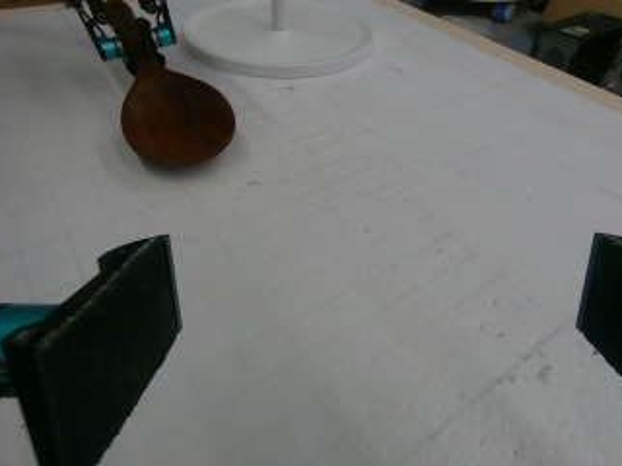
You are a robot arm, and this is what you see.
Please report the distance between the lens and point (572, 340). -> About 20.0 centimetres.
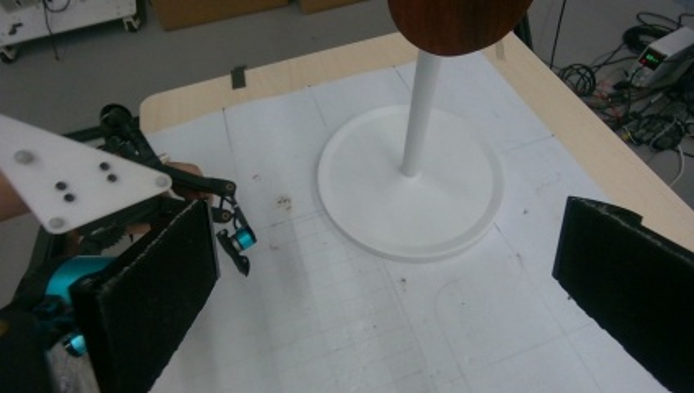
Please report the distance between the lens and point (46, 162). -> About 18.5 centimetres.
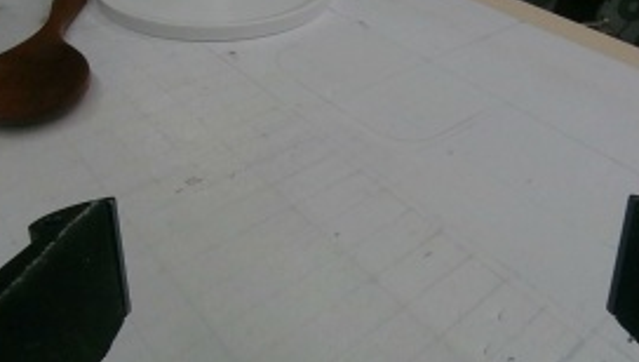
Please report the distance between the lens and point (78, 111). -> About 31.6 centimetres.
